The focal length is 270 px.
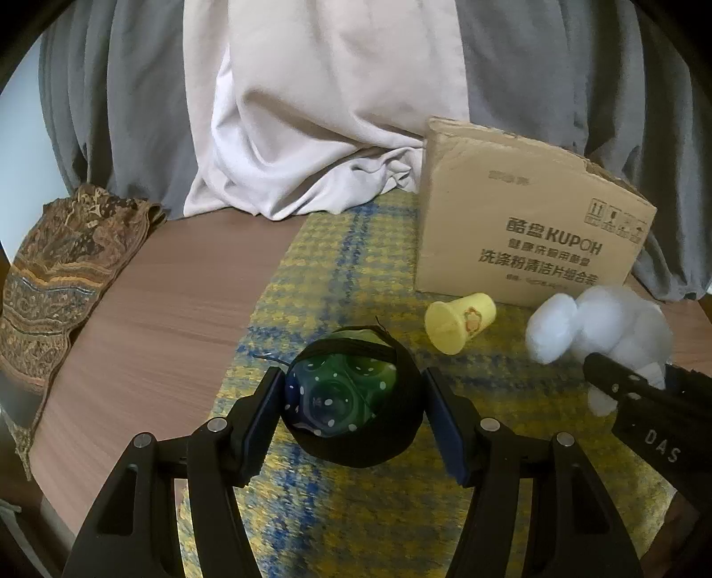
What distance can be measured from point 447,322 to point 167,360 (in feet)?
0.810

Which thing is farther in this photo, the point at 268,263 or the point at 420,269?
the point at 268,263

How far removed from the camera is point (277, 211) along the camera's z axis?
37.8 cm

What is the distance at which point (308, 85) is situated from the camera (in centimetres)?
26.1

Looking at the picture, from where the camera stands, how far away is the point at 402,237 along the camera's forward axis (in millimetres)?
337

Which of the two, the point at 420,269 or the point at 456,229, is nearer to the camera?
the point at 456,229

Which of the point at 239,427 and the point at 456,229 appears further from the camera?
the point at 456,229

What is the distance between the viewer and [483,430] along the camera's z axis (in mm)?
70

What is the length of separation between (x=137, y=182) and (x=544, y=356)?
722 mm

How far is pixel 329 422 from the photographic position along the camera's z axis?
0.283 feet

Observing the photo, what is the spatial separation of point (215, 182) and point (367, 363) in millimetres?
434

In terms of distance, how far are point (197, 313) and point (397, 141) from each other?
39.3cm

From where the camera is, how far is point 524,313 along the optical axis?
23.6 cm

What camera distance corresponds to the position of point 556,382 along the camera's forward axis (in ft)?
0.582

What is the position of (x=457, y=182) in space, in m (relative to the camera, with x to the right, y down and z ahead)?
(0.075, -0.086, 0.175)

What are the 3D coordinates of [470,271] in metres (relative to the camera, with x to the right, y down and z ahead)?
(0.103, -0.026, 0.226)

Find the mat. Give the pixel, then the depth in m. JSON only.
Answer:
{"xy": [369, 267], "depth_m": 0.292}

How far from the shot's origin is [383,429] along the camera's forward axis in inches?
3.42
